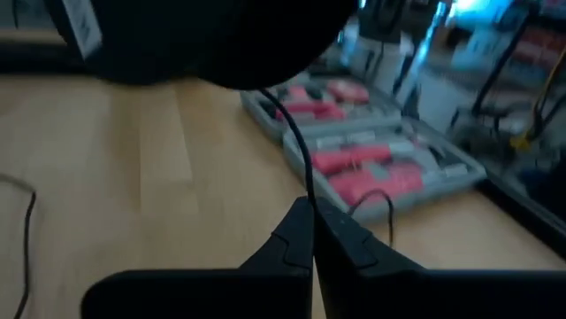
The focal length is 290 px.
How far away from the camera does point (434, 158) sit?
0.326m

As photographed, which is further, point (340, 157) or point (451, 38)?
point (451, 38)

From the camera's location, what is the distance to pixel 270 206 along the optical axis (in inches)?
9.83

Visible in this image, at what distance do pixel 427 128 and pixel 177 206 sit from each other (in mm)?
320

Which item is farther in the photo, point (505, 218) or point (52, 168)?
point (505, 218)

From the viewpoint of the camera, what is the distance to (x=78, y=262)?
0.591ft

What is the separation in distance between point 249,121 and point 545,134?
244.2 cm

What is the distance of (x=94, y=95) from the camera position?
1.126 feet

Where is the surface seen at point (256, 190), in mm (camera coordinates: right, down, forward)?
(-26, 27, 261)

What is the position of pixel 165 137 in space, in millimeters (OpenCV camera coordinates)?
(-124, -24, 301)

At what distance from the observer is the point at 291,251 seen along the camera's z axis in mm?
66

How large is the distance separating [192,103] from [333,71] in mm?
257

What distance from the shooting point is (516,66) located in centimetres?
262.4

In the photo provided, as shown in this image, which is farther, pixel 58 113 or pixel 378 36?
pixel 378 36

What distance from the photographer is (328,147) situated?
0.985 ft

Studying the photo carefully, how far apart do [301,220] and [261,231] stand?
148 mm

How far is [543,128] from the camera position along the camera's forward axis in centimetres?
197.3

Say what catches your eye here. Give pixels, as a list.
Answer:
- wire (308, 167)
